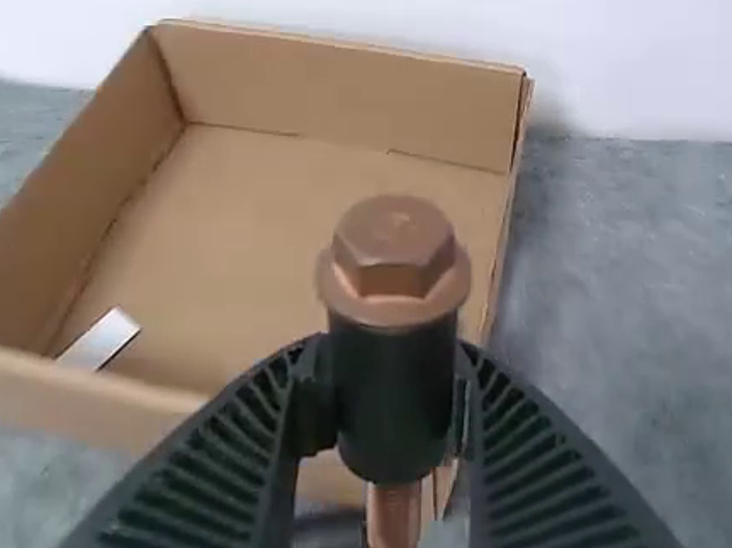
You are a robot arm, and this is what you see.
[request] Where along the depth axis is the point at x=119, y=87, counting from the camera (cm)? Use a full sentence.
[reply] From where the picture was taken, the point at x=119, y=87 is about 37 cm away.
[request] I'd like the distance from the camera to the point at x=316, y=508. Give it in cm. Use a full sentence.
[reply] The point at x=316, y=508 is at a depth of 30 cm.
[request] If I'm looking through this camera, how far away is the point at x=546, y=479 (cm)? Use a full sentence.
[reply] The z-distance from the camera to the point at x=546, y=479 is 9 cm.
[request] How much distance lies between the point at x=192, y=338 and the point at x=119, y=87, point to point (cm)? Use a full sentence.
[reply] The 3D distance between the point at x=192, y=338 and the point at x=119, y=87 comes to 12 cm.
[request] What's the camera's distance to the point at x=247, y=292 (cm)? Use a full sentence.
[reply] The range from the camera to the point at x=247, y=292 is 36 cm.
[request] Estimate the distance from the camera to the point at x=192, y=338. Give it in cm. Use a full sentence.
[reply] The point at x=192, y=338 sits 35 cm from the camera.
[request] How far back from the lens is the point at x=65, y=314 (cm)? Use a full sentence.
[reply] From the viewpoint of this photo, the point at x=65, y=314 is 36 cm away.
